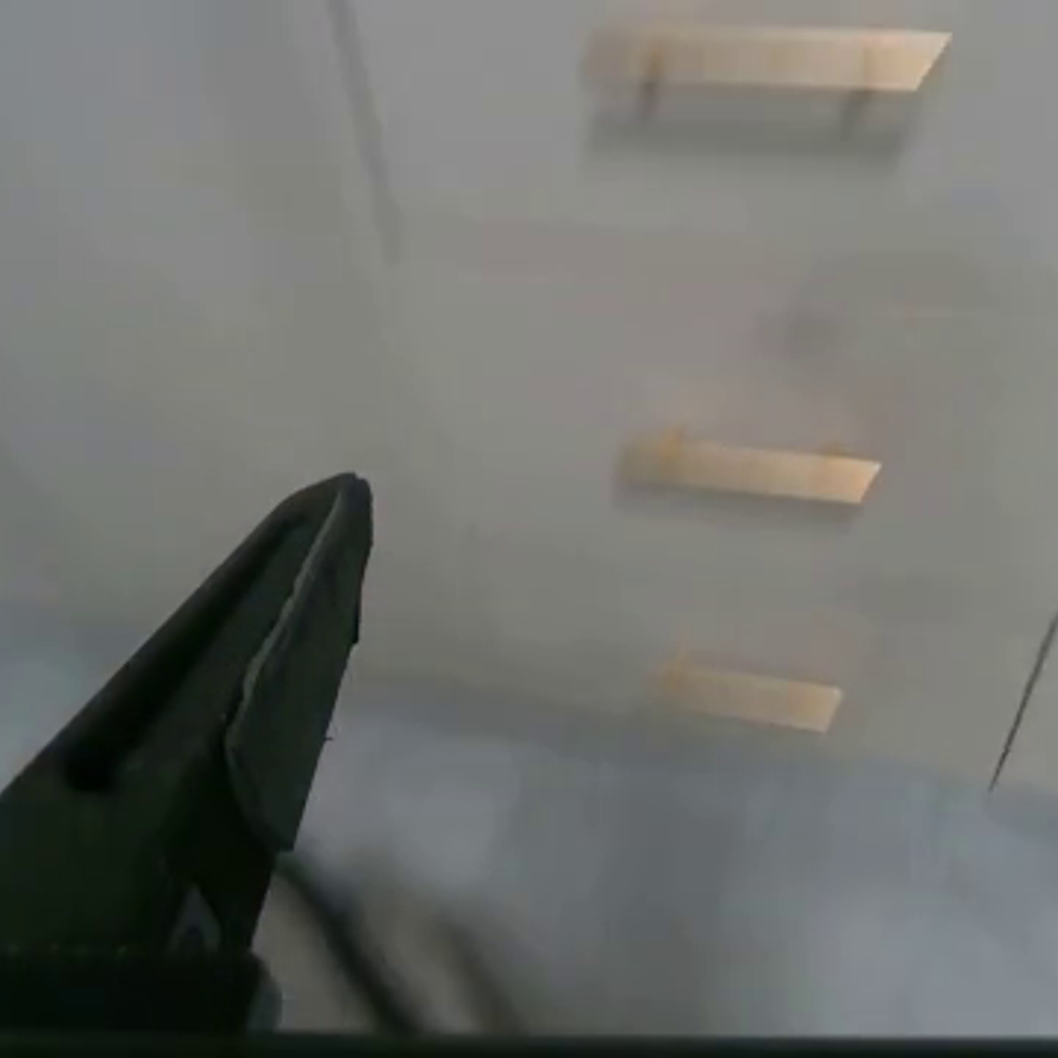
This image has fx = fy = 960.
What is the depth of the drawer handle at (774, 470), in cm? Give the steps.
True size ≈ 14.6 cm
Edge pixels: (624, 454), (872, 481)
Size in the image = √((872 − 624)² + (481 − 454)²) = 249 px
Distance from the camera = focal length × true size ÷ size in the image = 960 × 14.6 ÷ 249 = 56.3 cm
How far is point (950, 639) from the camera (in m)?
0.624
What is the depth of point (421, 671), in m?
0.816
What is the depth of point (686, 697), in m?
0.735
